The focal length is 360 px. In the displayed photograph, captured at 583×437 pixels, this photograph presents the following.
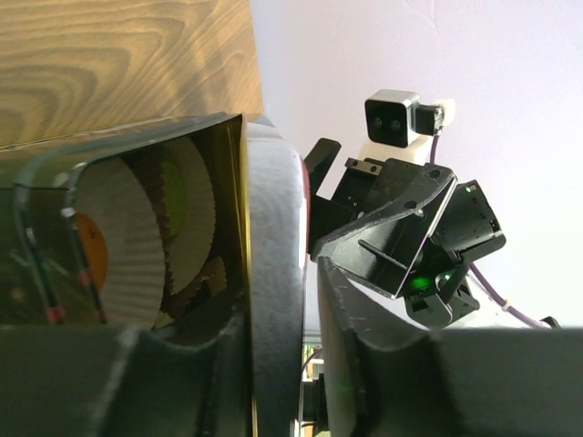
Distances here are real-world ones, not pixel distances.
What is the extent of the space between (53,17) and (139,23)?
0.235 feet

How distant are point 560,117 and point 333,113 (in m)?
0.382

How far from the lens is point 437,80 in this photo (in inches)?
22.66

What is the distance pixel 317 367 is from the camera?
0.633 metres

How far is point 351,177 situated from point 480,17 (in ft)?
1.285

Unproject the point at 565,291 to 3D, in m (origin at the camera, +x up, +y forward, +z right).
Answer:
(-0.186, 0.837, 0.648)

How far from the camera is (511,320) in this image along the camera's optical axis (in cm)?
47.1

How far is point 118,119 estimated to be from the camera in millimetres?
186

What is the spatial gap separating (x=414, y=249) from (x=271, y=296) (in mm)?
182

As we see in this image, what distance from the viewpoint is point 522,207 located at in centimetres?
70.6

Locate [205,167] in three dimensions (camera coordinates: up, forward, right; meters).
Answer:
(0.032, 0.246, -0.062)

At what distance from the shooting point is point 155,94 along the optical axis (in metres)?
0.224

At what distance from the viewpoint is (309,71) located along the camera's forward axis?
579mm

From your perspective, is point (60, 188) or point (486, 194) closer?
point (60, 188)

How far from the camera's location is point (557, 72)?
55.4 centimetres

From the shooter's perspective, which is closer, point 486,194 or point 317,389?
point 317,389

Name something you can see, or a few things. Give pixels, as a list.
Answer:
- orange cookie (91,259)

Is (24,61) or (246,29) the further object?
(246,29)
